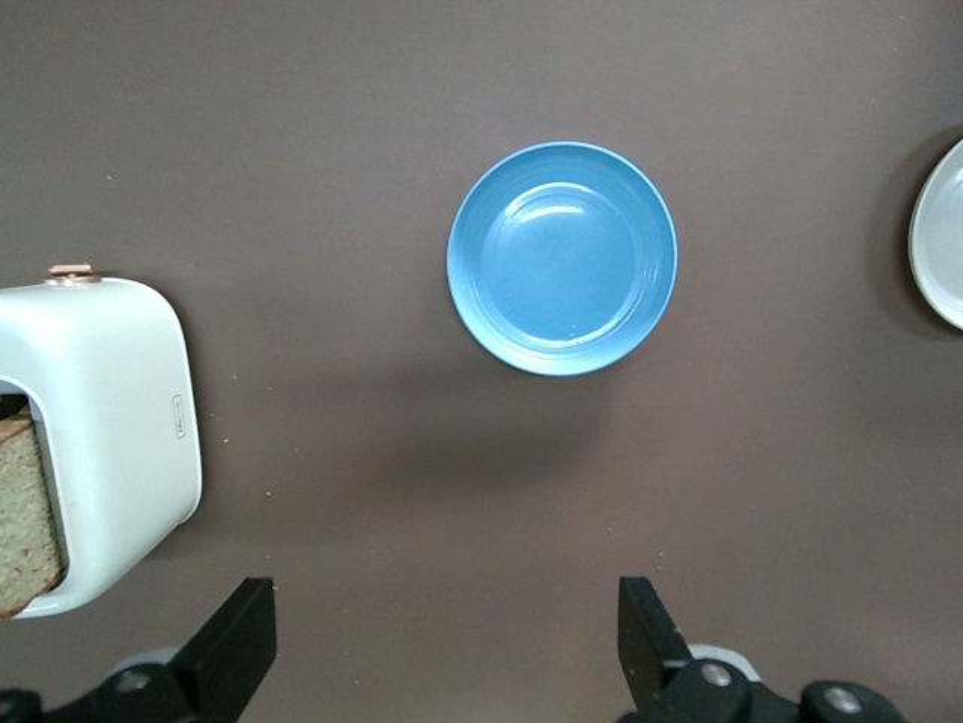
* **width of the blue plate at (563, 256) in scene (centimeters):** 19.7
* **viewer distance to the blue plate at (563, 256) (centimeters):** 51.7
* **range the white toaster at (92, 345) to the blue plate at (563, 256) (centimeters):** 36.8
